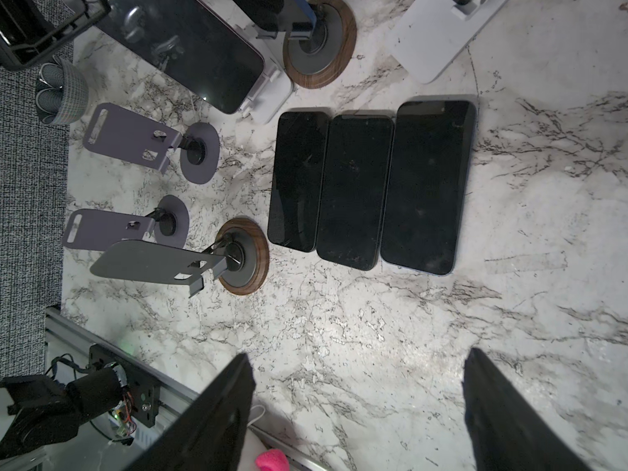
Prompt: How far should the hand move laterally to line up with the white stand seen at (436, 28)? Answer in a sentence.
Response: I need to move sideways to line up with the white stand seen at (436, 28), and the move is 8.4 cm right.

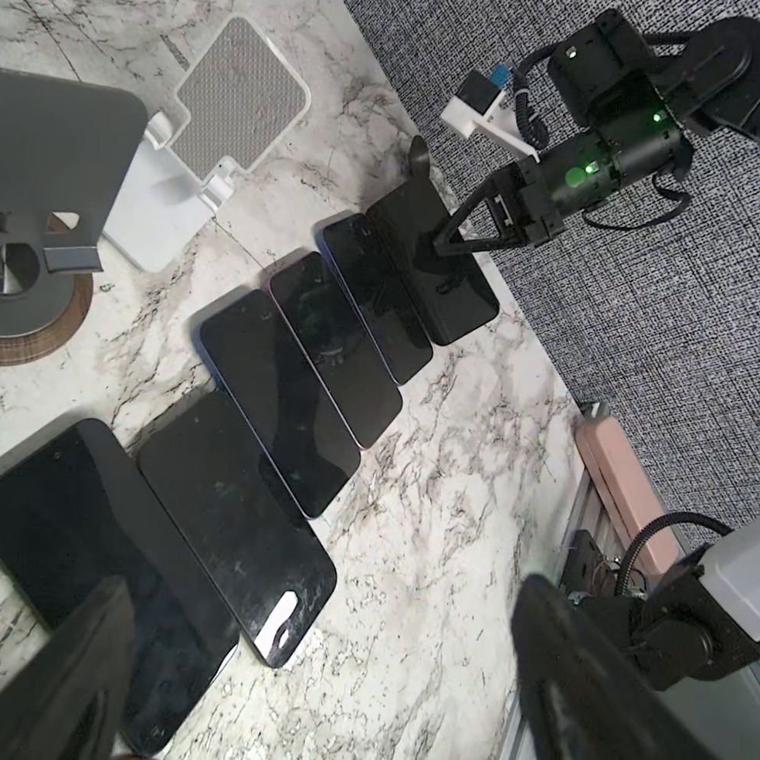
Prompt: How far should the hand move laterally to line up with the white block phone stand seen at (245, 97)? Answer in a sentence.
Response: I need to move sideways to line up with the white block phone stand seen at (245, 97), and the move is 4.1 cm left.

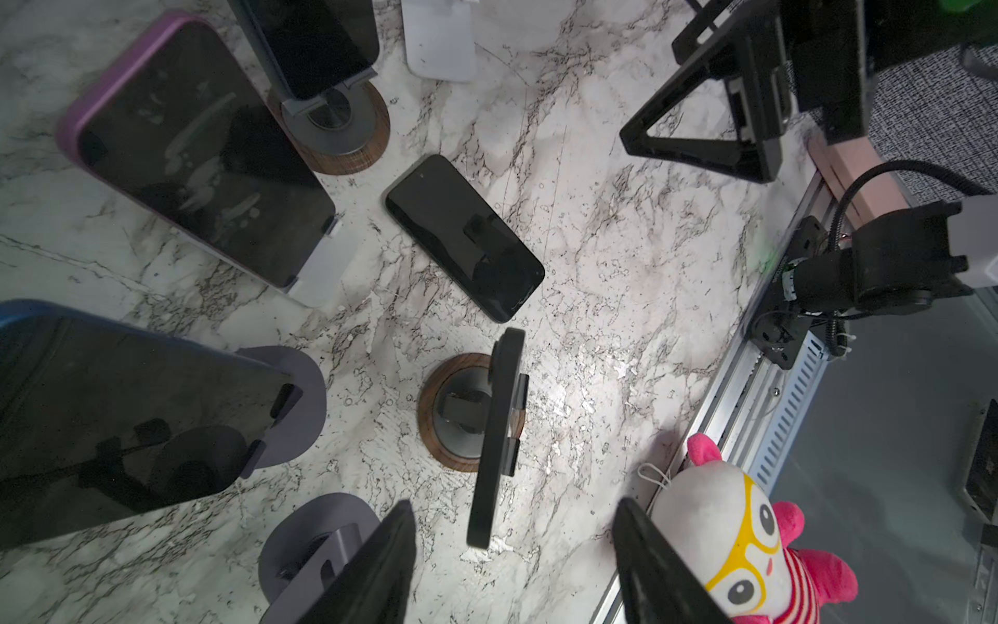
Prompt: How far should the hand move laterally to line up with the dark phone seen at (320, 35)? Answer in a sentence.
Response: I need to move sideways to line up with the dark phone seen at (320, 35), and the move is 11.6 cm left.

